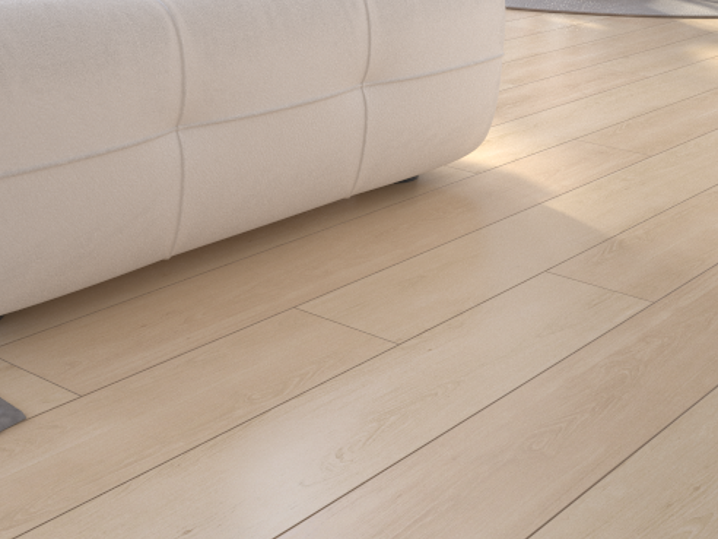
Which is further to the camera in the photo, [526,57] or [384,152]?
[526,57]

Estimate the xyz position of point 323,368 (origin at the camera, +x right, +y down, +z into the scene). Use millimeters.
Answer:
(-44, 121, 1608)

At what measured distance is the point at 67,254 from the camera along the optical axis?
163 centimetres

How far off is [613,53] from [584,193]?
145 cm

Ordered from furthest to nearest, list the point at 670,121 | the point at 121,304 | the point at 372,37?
the point at 670,121 → the point at 372,37 → the point at 121,304

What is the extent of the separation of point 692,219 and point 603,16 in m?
2.22

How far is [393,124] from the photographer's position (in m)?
2.13

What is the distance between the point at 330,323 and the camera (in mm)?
1742

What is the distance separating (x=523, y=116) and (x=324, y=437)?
1.61 metres

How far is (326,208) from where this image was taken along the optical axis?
221 centimetres

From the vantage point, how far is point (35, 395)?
151 cm

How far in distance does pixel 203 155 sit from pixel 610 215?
2.62 feet

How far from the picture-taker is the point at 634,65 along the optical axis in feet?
11.6

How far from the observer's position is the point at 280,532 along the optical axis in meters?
1.26

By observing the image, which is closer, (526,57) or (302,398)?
(302,398)

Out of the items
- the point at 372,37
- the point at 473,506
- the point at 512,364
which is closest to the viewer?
the point at 473,506

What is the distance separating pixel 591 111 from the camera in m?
2.98

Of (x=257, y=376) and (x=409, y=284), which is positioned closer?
(x=257, y=376)

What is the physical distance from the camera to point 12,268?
1566 mm

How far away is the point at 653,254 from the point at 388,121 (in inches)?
18.7

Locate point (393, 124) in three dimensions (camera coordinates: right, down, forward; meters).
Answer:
(0.06, -0.24, 2.13)

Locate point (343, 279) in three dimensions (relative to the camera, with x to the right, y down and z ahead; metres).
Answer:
(-0.02, 0.01, 1.90)

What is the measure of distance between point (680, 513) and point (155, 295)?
80cm
